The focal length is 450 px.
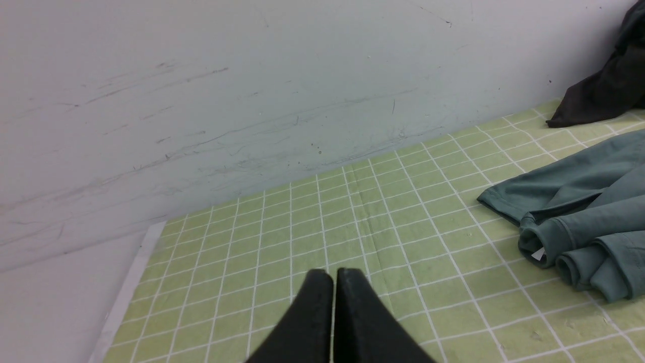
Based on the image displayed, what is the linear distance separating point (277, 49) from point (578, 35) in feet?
1.598

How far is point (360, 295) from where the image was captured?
9.8 cm

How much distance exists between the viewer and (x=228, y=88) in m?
0.718

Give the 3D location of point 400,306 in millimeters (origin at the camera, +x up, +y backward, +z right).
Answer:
(-123, -471, 78)

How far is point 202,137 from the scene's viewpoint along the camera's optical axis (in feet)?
2.495

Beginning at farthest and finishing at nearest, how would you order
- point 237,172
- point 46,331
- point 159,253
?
point 237,172
point 159,253
point 46,331

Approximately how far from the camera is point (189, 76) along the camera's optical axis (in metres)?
0.700

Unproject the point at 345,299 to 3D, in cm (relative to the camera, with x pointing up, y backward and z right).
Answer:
(-2.4, -9.7, 0.4)

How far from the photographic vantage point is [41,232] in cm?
82.1

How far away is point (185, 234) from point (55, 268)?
0.247 meters

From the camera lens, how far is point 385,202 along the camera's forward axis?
65.3 centimetres

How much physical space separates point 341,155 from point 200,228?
27.1cm

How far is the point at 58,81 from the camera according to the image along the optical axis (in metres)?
0.677

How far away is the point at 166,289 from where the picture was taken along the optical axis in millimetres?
623

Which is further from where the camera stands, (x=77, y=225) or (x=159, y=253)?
(x=77, y=225)

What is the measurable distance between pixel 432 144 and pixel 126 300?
529 millimetres

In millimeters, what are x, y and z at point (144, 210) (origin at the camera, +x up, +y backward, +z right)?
(-41, -820, -323)

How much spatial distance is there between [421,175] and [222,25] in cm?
36.7

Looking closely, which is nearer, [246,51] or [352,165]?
[246,51]

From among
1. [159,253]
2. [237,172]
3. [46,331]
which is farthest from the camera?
[237,172]

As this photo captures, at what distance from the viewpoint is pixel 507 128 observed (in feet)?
2.429

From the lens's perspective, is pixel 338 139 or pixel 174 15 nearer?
pixel 174 15

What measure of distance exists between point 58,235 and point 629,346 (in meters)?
0.862
